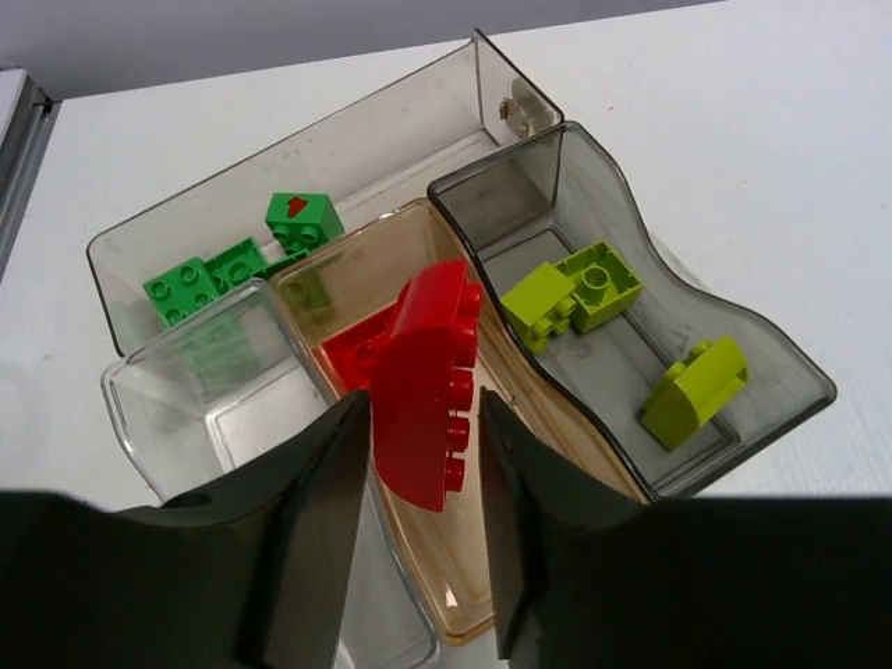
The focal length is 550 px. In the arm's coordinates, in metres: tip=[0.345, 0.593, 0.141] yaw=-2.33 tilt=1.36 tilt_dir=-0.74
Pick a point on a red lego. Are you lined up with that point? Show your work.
Red lego: at (423, 379)
Spot straight below the gripper: (423, 403)
Error right in the picture ≈ 0.002 m
Error up in the picture ≈ -0.001 m
Picture right, in the arm's axes = (cos(yaw), sin(yaw)) = (cos(-2.33), sin(-2.33)) = (-0.688, -0.725)
Picture up, in the arm's axes = (-sin(yaw), cos(yaw)) = (0.725, -0.688)
Move = error right · picture right + error up · picture up = 0.002 · (-0.688, -0.725) + (-0.001) · (0.725, -0.688) = (-0.002, -0.001) m
Goal = tip + move = (0.345, 0.593) + (-0.002, -0.001) = (0.343, 0.592) m
Distance to move = √((-0.002)² + (-0.001)²) = 0.002 m
Lined up (within 0.02 m)? 0.002 < 0.02, so yes
